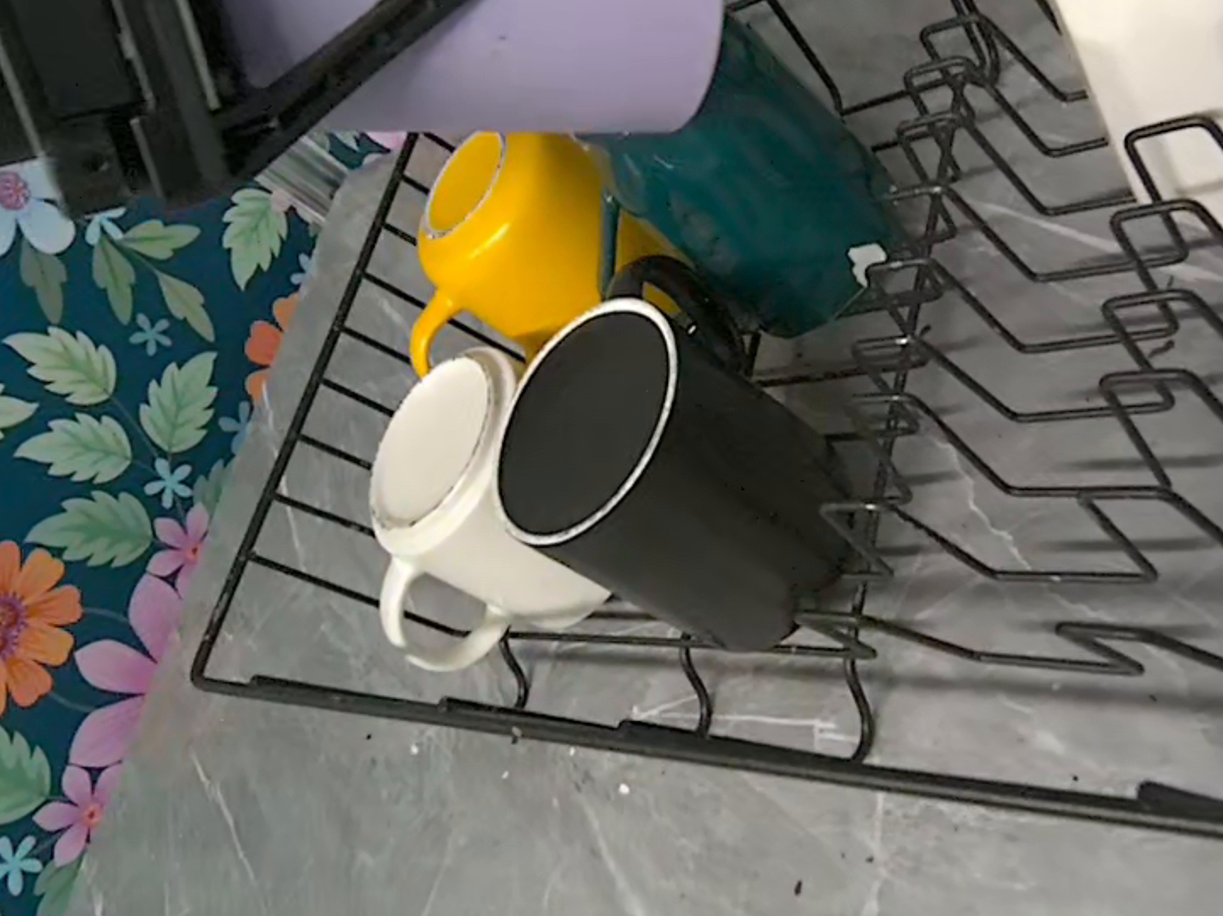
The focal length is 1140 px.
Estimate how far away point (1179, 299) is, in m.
0.384
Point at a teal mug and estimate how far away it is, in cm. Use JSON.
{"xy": [755, 189], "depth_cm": 40.4}
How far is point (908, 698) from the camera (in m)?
0.384
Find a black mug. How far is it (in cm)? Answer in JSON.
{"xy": [665, 479], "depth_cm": 33.2}
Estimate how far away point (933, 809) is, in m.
0.363
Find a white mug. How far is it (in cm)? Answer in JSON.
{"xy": [438, 450], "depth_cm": 42.7}
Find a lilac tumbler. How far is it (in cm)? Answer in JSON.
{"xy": [574, 48], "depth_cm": 28.9}
